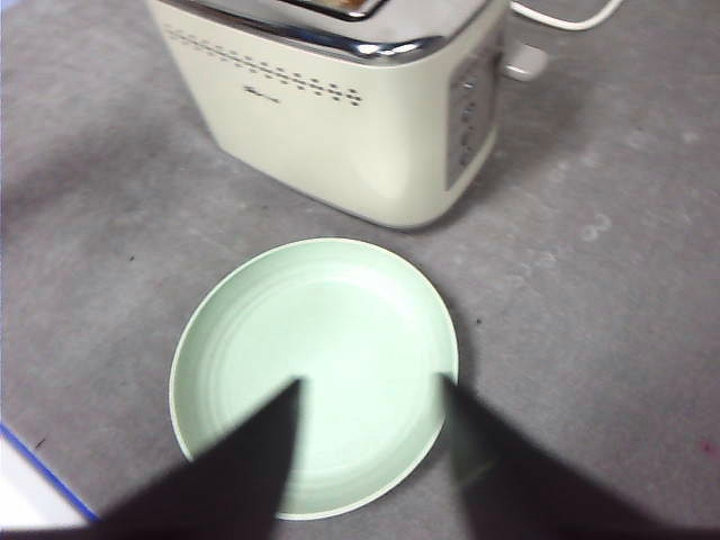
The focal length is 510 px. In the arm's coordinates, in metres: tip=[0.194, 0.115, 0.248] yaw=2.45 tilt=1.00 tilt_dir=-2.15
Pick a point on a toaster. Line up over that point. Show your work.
Toaster: at (358, 101)
Going straight down, the gripper lands at: (429, 535)
Error right in the picture ≈ -0.020 m
Error up in the picture ≈ 0.211 m
Picture right, in the arm's axes = (cos(yaw), sin(yaw)) = (cos(2.45), sin(2.45)) = (-0.770, 0.638)
Picture up, in the arm's axes = (-sin(yaw), cos(yaw)) = (-0.638, -0.770)
Move = error right × picture right + error up × picture up = -0.020 × (-0.770, 0.638) + 0.211 × (-0.638, -0.770) = (-0.119, -0.175) m
New position = tip + move = (0.194, 0.115) + (-0.119, -0.175) = (0.075, -0.060) m
Distance to move = √((-0.119)² + (-0.175)²) = 0.212 m
Lined up before moving (within 0.02 m)? 0.212 ≥ 0.02, so no
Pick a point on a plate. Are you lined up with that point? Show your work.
Plate: at (339, 314)
Going straight down, the gripper lands at: (429, 535)
Error right in the picture ≈ -0.059 m
Error up in the picture ≈ 0.148 m
Picture right, in the arm's axes = (cos(yaw), sin(yaw)) = (cos(2.45), sin(2.45)) = (-0.770, 0.638)
Picture up, in the arm's axes = (-sin(yaw), cos(yaw)) = (-0.638, -0.770)
Move = error right × picture right + error up × picture up = -0.059 × (-0.770, 0.638) + 0.148 × (-0.638, -0.770) = (-0.049, -0.152) m
New position = tip + move = (0.194, 0.115) + (-0.049, -0.152) = (0.145, -0.037) m
Distance to move = √((-0.049)² + (-0.152)²) = 0.160 m
Lined up (within 0.02 m)? 0.160 ≥ 0.02, so no
